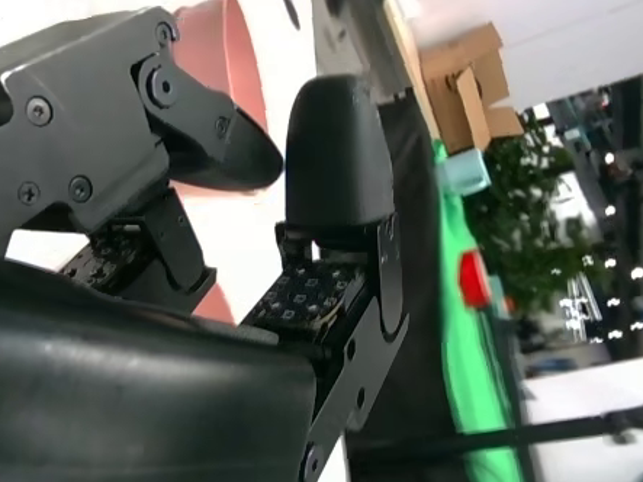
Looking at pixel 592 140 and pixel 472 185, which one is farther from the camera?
pixel 592 140

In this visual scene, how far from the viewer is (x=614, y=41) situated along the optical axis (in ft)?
7.44

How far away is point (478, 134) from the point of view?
7.096 ft

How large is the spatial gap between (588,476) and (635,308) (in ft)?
12.05

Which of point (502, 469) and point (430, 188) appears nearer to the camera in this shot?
point (502, 469)

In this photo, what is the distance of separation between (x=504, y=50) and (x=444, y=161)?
144.3cm

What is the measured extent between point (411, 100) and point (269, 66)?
22.35 inches

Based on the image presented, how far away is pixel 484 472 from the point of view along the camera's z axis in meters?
0.84

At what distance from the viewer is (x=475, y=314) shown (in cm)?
104.8

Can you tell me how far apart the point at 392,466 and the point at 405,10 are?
178.9cm

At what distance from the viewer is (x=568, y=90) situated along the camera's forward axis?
7.965 feet

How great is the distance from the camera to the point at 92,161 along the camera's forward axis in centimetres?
8.2

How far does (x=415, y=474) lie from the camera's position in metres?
0.86

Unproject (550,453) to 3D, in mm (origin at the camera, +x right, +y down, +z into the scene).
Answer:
(829, 769, 2064)

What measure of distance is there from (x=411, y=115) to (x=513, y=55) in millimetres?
1417

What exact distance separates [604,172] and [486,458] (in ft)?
13.79

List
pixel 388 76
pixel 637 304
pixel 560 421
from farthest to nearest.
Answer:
pixel 637 304, pixel 388 76, pixel 560 421

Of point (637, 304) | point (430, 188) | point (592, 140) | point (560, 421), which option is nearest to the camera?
point (560, 421)

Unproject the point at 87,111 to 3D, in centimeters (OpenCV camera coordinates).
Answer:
(-3.3, -1.8, 8.1)

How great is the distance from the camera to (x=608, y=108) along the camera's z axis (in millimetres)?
4091

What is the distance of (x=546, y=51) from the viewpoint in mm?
2312

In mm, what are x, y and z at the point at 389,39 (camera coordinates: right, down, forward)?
(236, -697, 1967)

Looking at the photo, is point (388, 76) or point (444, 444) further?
point (388, 76)
